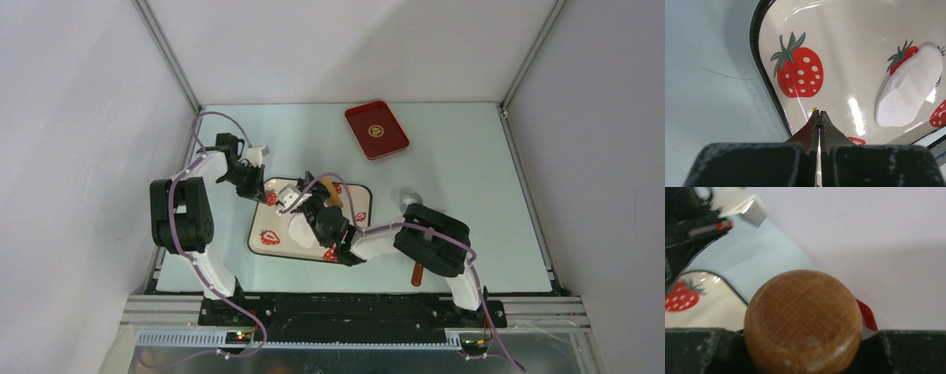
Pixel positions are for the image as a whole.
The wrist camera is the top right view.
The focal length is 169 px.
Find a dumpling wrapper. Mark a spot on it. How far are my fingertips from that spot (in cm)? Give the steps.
Where the fingertips would meet: pixel (820, 115), depth ≈ 14.9 cm
Dumpling wrapper: pixel (909, 87), depth ≈ 21.8 cm
Ahead = object depth - fingertip depth = 21.8 - 14.9 = 6.9 cm
Right of the fingertips ≈ 11.6 cm
Down from the fingertips ≈ -2.7 cm
Straight-line distance = √(ahead² + right² + down²) = √(6.9² + 11.6² + (-2.7)²) = 13.8 cm
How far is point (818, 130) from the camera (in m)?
0.098
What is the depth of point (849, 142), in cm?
8.0
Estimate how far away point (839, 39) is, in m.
0.152
